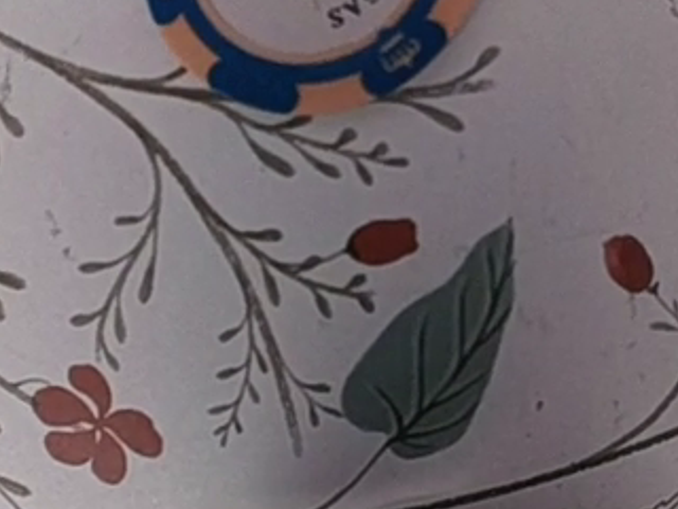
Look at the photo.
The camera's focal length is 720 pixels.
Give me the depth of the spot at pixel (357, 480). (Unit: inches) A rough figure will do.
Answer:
~4 inches
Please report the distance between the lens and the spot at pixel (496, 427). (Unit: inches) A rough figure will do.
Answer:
~4 inches
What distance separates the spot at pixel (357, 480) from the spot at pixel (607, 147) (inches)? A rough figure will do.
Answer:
~2 inches
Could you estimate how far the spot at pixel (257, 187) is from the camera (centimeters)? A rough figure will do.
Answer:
~9 centimeters
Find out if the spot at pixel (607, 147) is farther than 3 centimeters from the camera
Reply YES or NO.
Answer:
YES
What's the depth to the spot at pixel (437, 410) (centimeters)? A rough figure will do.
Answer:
~9 centimeters
